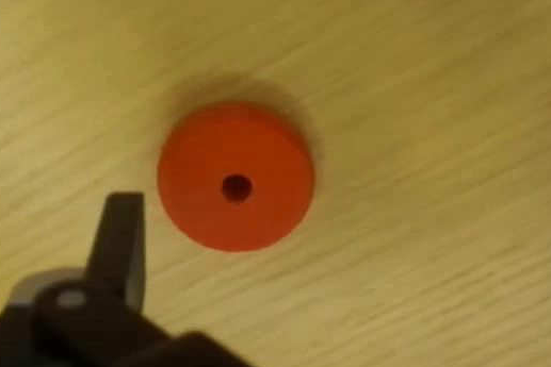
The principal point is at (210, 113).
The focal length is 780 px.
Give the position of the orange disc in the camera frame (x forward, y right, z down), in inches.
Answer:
(7.2, 0.2, 0.5)
